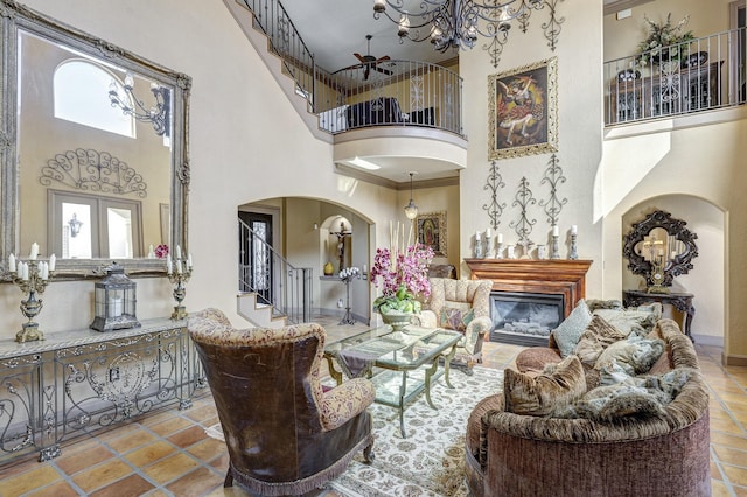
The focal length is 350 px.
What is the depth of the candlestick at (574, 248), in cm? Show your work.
Edge pixels: (573, 233), (573, 260)
Real span ≈ 38.0 cm
Apparent span = 260 - 233 = 27 px
Distance = focal length · real span / apparent span = 350 · 38.0 / 27 = 492.6 cm
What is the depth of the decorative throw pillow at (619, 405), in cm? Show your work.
Edge pixels: (574, 409), (659, 399)
Real span ≈ 31.9 cm
Apparent span = √((659 - 574)² + (409 - 399)²) = 86 px
Distance = focal length · real span / apparent span = 350 · 31.9 / 86 = 129.8 cm
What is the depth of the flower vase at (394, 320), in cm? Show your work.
Edge pixels: (380, 312), (412, 318)
Real span ≈ 31.3 cm
Apparent span = √((412 - 380)² + (318 - 312)²) = 33 px
Distance = focal length · real span / apparent span = 350 · 31.3 / 33 = 332.0 cm
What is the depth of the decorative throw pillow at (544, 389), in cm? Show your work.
Edge pixels: (502, 396), (586, 379)
Real span ≈ 35.9 cm
Apparent span = √((586 - 502)² + (396 - 379)²) = 86 px
Distance = focal length · real span / apparent span = 350 · 35.9 / 86 = 146.1 cm
